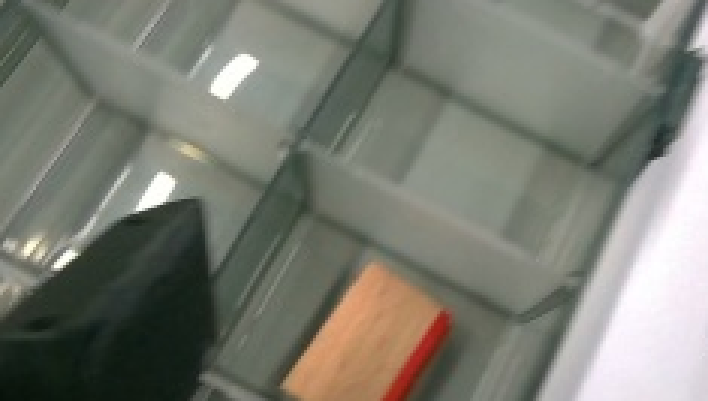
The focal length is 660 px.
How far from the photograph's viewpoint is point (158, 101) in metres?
0.157

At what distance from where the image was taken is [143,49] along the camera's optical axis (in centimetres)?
18.8

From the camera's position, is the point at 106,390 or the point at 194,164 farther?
the point at 194,164

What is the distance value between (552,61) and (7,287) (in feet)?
0.460

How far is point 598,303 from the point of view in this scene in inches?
6.56

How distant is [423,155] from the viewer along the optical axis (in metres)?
0.179

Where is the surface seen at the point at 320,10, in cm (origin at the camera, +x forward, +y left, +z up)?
(18.4, 0.8, 5.1)

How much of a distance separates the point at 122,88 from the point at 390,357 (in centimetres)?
8.8

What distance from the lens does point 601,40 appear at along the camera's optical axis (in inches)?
7.58

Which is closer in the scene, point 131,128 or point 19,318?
point 19,318

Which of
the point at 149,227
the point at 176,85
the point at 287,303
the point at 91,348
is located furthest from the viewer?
the point at 287,303

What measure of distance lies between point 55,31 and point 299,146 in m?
0.058

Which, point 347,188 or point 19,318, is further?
point 347,188

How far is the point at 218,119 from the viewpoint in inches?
5.81

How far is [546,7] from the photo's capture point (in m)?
0.195

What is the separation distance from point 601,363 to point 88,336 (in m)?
0.133

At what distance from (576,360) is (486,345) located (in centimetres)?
2.4

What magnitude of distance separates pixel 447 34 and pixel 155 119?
75 millimetres

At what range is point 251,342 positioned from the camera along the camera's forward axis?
0.529 ft

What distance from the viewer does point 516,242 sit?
0.172 metres

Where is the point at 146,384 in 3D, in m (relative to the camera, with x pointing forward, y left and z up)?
(0.079, 0.025, -0.022)

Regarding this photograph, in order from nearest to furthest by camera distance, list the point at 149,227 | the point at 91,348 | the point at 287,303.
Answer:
the point at 91,348 → the point at 149,227 → the point at 287,303

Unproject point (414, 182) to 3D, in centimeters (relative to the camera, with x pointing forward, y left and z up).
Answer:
(17.7, -1.7, 0.5)
